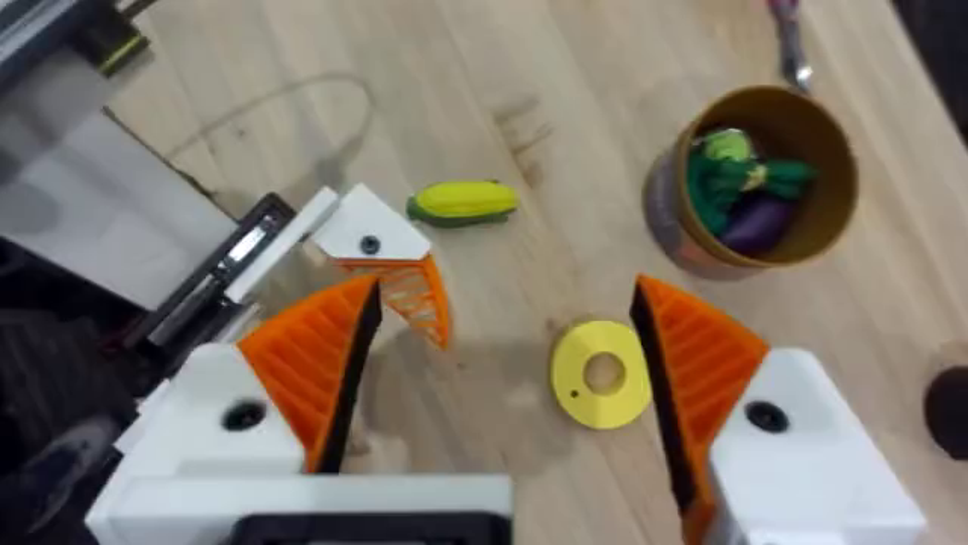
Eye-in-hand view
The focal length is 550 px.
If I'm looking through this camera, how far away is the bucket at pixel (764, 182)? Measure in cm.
roughly 43.3 cm
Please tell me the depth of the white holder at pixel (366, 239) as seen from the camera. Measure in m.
roughly 0.292 m
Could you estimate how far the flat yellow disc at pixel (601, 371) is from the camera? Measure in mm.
roughly 471 mm
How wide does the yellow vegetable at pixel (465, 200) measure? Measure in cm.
roughly 3.6 cm
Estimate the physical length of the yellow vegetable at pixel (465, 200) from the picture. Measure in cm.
roughly 9.2 cm
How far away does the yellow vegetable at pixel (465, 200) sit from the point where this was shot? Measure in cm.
roughly 44.6 cm
